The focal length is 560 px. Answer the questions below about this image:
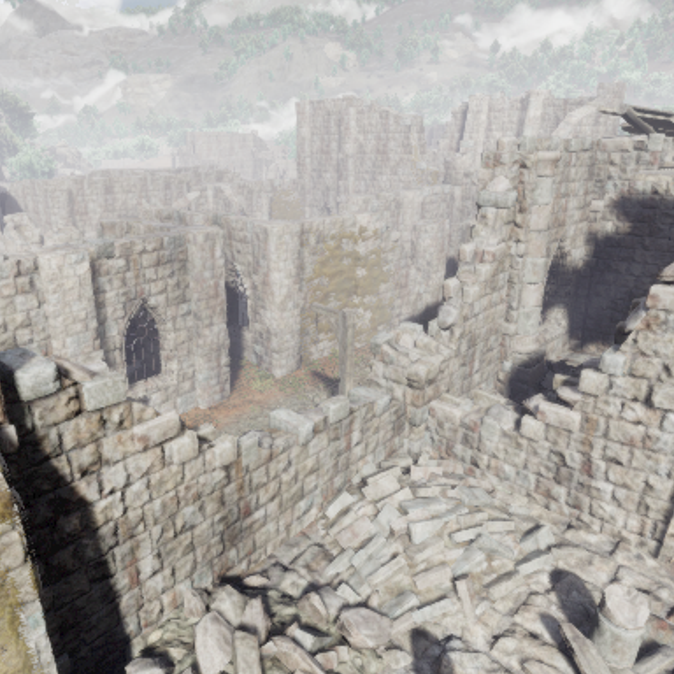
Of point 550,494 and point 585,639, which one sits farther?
point 550,494

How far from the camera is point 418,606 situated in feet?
30.1

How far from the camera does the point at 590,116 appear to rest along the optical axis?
38091 mm

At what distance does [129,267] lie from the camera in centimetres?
1658

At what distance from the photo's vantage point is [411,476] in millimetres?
11555

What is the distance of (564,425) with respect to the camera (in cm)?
1104

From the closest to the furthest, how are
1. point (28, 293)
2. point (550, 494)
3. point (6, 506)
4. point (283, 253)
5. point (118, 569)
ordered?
point (6, 506) → point (118, 569) → point (550, 494) → point (28, 293) → point (283, 253)

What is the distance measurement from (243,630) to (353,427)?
14.9 ft

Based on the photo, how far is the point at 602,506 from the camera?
1103 centimetres

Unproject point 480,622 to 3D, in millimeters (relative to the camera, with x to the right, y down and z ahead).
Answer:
(2148, 4416, 9046)

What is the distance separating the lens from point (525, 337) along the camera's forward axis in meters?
16.0

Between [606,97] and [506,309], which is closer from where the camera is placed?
[506,309]

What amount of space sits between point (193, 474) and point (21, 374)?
10.7ft

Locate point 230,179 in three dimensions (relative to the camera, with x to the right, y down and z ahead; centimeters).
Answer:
(-907, -1315, 4625)

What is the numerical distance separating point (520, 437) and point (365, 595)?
453cm

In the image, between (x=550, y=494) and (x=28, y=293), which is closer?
(x=550, y=494)

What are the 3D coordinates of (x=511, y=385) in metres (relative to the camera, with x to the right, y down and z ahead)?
(4.73, 1.34, 16.41)

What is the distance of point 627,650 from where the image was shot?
8096mm

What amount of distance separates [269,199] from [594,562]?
127 feet

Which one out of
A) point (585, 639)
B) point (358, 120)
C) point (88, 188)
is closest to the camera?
point (585, 639)

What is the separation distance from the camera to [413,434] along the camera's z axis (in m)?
13.1

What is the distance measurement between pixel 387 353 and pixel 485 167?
5.79m

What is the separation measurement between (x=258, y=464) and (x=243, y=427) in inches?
373
